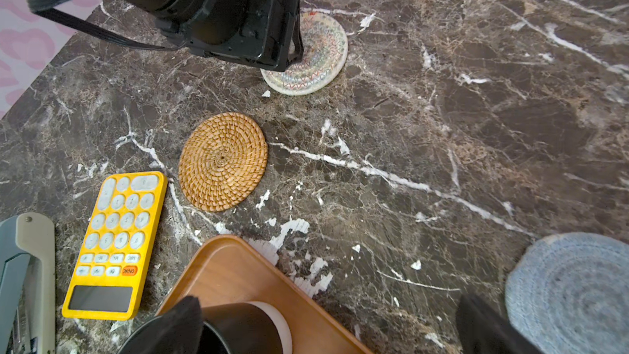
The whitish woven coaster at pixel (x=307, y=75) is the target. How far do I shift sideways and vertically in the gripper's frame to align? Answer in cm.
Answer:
1.8 cm to the left, 3.4 cm up
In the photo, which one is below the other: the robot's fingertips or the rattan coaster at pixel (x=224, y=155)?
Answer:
The robot's fingertips
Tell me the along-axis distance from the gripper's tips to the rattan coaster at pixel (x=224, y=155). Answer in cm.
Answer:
Around 20.2 cm
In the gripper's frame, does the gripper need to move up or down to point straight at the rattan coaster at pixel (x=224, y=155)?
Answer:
Down
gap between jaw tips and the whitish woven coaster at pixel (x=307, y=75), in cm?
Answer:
Around 24.3 cm
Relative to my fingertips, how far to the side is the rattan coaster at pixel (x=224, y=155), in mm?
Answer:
111 mm to the left
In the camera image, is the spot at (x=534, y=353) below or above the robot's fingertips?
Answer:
Below
